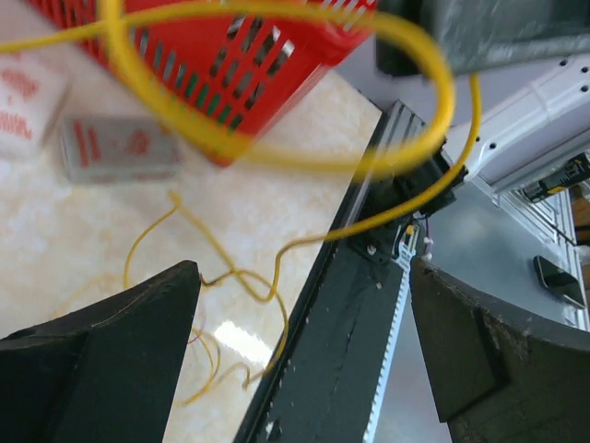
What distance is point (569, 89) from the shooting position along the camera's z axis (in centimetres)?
38.4

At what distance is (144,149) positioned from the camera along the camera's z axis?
0.38 meters

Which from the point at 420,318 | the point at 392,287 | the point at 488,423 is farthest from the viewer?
the point at 392,287

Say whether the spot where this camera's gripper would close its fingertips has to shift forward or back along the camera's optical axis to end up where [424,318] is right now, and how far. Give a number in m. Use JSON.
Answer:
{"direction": "back", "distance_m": 0.021}

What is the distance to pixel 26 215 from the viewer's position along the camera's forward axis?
1.064ft

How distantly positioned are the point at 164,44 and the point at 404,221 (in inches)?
15.47

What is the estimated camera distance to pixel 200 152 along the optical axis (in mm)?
450

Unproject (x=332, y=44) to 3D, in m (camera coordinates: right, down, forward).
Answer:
(0.023, -0.126, 0.255)

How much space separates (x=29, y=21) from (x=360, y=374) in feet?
1.83

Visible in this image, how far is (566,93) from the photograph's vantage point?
0.39 metres

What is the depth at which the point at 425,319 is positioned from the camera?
127mm

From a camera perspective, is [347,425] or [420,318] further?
[347,425]

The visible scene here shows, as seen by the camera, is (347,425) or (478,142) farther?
(478,142)

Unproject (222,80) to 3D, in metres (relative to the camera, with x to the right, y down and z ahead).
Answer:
(-0.075, -0.137, 0.348)

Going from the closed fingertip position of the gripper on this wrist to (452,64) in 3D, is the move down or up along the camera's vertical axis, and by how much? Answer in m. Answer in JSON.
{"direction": "up", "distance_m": 0.045}

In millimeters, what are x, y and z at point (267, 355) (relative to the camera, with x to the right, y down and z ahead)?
(-34, 142, 382)

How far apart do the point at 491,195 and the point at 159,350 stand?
82.4cm

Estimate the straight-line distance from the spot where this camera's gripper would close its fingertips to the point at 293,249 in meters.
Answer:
0.31

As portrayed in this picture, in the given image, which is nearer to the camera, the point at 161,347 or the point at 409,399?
the point at 161,347

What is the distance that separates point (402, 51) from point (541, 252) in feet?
2.91

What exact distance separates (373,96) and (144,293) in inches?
27.91

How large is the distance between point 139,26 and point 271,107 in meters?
0.15

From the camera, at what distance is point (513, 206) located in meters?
0.81

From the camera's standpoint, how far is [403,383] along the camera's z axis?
450 mm

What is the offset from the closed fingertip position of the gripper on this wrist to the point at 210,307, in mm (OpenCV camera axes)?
(-93, 70, 224)

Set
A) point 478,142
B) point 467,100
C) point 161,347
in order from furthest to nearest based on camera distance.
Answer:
point 467,100 > point 478,142 > point 161,347

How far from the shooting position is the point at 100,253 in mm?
342
